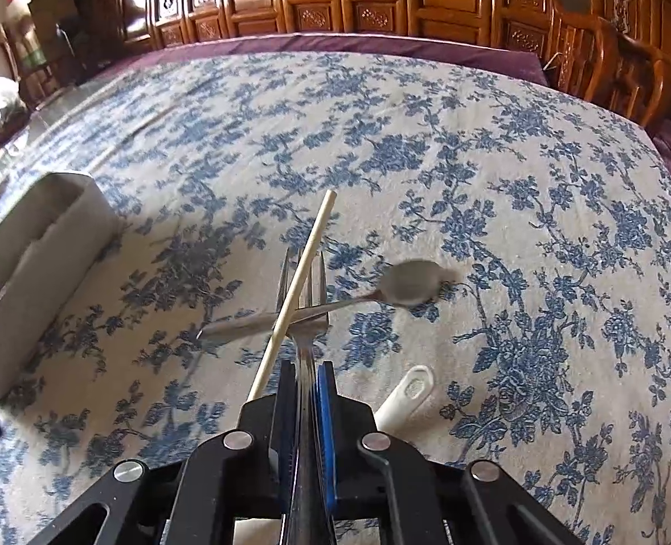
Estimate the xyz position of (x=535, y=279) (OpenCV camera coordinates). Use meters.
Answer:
(0.132, 0.003, 0.205)

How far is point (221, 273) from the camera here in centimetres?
22.7

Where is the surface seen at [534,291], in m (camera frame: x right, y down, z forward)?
(0.128, 0.011, 0.200)

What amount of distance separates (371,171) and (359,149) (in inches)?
1.38

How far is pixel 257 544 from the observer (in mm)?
124

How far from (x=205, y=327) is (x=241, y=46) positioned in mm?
1128

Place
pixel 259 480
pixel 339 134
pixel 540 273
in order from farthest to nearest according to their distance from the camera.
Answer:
pixel 339 134 → pixel 540 273 → pixel 259 480

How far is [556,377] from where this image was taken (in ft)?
0.539

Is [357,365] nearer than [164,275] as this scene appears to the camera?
Yes

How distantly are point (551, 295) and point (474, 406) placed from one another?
0.308 feet

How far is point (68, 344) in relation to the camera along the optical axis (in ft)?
0.647

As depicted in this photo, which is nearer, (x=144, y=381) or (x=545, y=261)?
(x=144, y=381)

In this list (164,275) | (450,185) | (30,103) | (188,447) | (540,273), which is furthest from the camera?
(30,103)

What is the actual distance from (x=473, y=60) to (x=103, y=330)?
959 millimetres

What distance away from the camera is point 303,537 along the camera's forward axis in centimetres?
6.7

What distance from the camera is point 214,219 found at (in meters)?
0.261

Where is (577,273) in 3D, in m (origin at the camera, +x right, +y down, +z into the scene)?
(0.172, -0.001, 0.205)

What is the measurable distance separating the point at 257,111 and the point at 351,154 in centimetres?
15.1

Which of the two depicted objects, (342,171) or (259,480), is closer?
(259,480)

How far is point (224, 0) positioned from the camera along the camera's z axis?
1027 millimetres

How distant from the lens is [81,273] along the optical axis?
0.234 meters

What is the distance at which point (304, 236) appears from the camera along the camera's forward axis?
0.790 ft

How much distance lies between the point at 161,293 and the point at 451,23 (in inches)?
44.12
